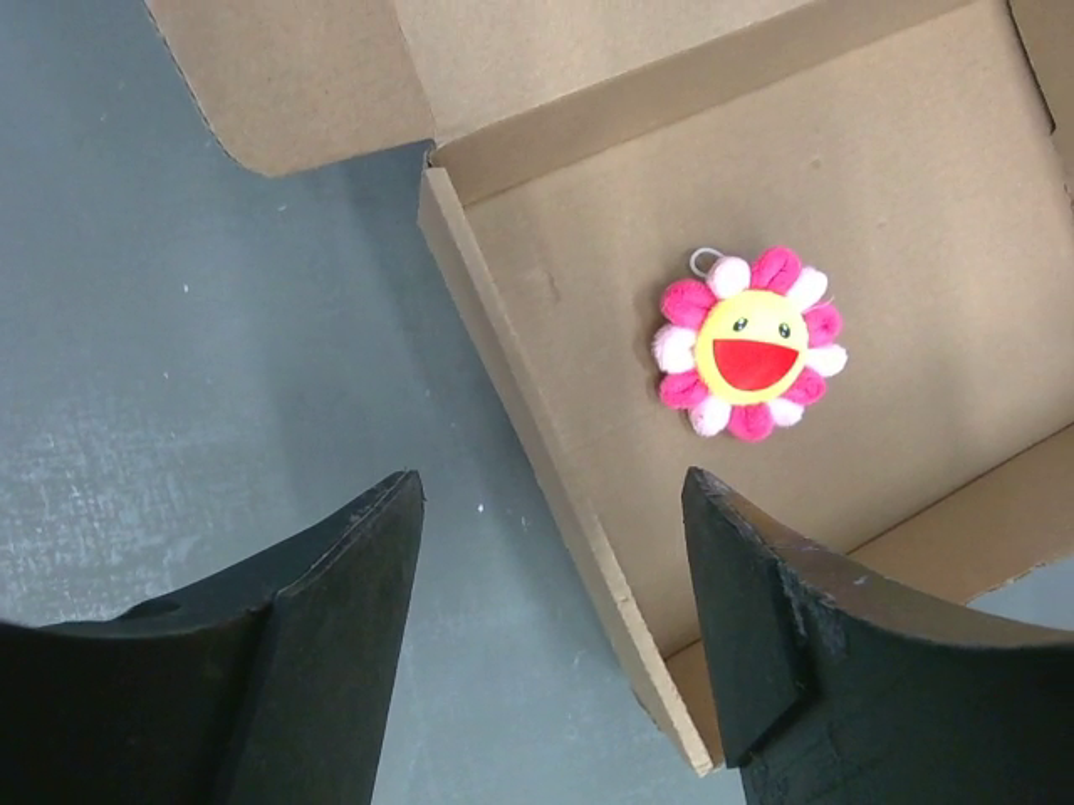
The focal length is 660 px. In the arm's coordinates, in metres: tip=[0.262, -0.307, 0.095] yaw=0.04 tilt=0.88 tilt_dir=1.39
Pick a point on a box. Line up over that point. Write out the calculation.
Box: at (870, 135)
Going straight down, the gripper lands at: (494, 455)
Gap right in the image: about 0.145 m
Gap up in the image: about 0.119 m
Image right, in the arm's axes = (cos(yaw), sin(yaw)) = (cos(0.04), sin(0.04)) = (0.999, 0.040)
Image up, in the arm's axes = (-sin(yaw), cos(yaw)) = (-0.040, 0.999)
Move = gap right * image right + gap up * image up = 0.145 * (0.999, 0.040) + 0.119 * (-0.040, 0.999) = (0.140, 0.125) m
New position = tip + move = (0.262, -0.307) + (0.140, 0.125) = (0.402, -0.182) m
Length of the move = sqrt(0.140^2 + 0.125^2) = 0.188 m
Lined up before the move (within 0.02 m)? 0.188 >= 0.02, so no
